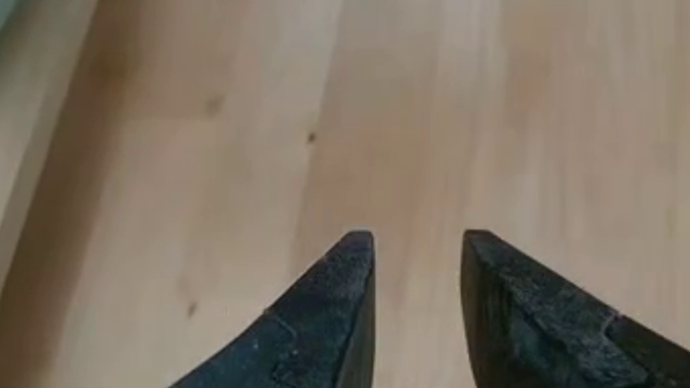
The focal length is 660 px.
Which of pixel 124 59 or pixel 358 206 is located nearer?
pixel 358 206

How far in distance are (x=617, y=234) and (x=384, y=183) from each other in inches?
3.45

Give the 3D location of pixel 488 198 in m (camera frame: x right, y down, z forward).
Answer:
(0.054, 0.001, 0.247)

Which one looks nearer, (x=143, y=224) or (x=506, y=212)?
(x=506, y=212)

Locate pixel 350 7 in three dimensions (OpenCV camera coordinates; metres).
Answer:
(0.002, -0.083, 0.289)

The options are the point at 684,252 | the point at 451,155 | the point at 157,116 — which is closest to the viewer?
the point at 684,252

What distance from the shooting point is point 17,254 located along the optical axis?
0.289 meters

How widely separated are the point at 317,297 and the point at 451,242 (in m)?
0.170

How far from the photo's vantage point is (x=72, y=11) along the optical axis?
0.880 feet

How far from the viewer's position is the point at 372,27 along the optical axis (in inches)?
11.14

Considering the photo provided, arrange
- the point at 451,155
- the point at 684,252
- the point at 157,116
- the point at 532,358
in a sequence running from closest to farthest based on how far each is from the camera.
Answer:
1. the point at 532,358
2. the point at 684,252
3. the point at 451,155
4. the point at 157,116

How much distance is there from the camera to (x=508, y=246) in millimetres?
100

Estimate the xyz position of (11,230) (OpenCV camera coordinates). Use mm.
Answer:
(-125, 13, 249)

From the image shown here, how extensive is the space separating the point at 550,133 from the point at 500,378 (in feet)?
0.587

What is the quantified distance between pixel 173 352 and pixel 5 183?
0.294 ft

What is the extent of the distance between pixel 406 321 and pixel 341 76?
10.6 cm

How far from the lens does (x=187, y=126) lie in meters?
0.289

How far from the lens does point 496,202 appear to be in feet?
0.807

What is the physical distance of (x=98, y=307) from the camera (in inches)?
10.68

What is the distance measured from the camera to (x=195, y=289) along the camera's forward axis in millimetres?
264

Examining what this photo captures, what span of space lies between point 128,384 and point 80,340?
2.9 cm

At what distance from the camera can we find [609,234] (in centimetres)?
23.2

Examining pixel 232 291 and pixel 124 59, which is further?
pixel 124 59
